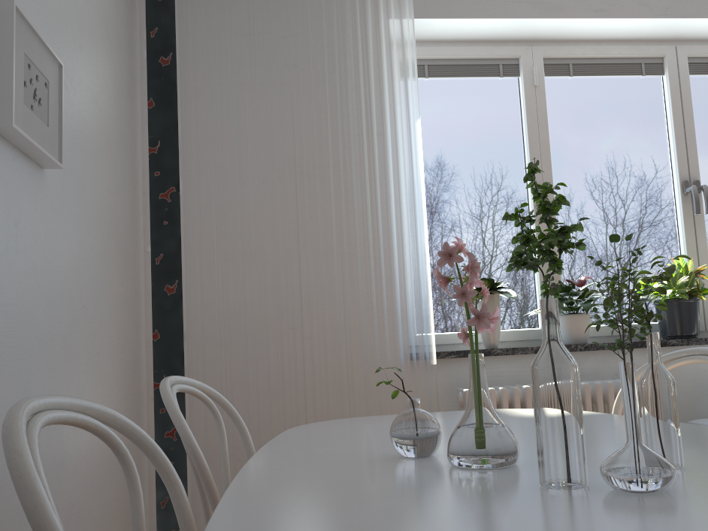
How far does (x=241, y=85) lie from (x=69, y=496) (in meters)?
1.79

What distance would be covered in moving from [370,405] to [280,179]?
1015 mm

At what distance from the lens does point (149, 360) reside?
2.75 metres

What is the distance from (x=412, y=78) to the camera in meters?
2.93

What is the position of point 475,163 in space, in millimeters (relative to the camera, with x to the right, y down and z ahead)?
(593, -498, 3273)

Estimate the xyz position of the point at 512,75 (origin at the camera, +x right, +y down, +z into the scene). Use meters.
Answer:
(0.78, -0.94, 3.34)

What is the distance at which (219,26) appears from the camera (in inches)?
114

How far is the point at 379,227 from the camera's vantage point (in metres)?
2.85

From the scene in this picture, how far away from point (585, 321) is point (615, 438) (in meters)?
1.86

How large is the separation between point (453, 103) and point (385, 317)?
1.19 m

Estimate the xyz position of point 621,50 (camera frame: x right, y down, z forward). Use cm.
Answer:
(134, -108, 339)

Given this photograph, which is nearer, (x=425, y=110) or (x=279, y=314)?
(x=279, y=314)

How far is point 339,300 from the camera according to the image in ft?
9.10

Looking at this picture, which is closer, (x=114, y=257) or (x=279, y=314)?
(x=114, y=257)

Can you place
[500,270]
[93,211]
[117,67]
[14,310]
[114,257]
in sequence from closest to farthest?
[14,310] → [93,211] → [114,257] → [117,67] → [500,270]

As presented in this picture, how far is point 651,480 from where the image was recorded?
2.43ft

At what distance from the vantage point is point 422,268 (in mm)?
2840

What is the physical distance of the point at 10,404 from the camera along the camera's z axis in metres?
1.38

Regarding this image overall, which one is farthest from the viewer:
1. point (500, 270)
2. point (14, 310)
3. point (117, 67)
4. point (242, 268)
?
point (500, 270)

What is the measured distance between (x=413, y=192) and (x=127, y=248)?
120 centimetres

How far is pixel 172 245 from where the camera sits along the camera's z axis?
112 inches

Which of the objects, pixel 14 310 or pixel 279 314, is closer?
pixel 14 310

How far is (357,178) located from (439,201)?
550 mm
